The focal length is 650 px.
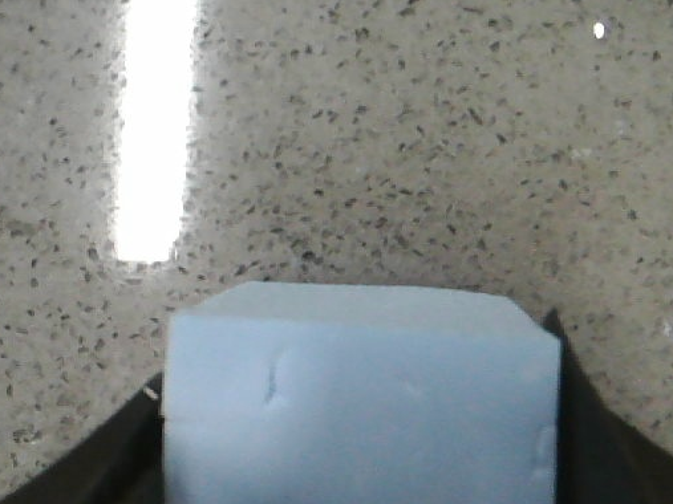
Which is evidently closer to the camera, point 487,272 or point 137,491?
point 137,491

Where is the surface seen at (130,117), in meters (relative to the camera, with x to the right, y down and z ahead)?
(-0.047, -0.031, 0.150)

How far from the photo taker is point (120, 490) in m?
0.083

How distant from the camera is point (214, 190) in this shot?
154 mm

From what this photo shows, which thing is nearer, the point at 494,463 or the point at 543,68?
the point at 494,463

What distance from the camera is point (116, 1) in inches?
5.81

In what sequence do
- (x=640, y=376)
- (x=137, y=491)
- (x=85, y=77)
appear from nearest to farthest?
(x=137, y=491) → (x=85, y=77) → (x=640, y=376)

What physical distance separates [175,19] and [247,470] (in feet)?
0.335

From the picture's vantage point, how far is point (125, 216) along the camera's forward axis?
15.2 cm

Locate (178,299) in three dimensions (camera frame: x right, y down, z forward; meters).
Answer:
(-0.037, 0.011, 0.155)

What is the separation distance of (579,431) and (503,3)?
10.7 cm

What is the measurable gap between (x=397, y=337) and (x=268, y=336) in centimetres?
1.9

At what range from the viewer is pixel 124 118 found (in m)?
0.150

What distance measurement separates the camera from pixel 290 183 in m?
0.155

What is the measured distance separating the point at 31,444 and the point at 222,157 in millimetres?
81

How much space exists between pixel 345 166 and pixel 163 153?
43 millimetres

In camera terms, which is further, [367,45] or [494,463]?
[367,45]

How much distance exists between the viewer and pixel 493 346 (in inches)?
3.81

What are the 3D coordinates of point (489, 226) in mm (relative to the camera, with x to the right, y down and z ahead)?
(38, -6, 161)

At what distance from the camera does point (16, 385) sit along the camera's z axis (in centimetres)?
15.4

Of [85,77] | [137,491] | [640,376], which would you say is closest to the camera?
[137,491]

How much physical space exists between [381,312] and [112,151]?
0.078m

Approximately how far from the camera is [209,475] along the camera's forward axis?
0.322 feet
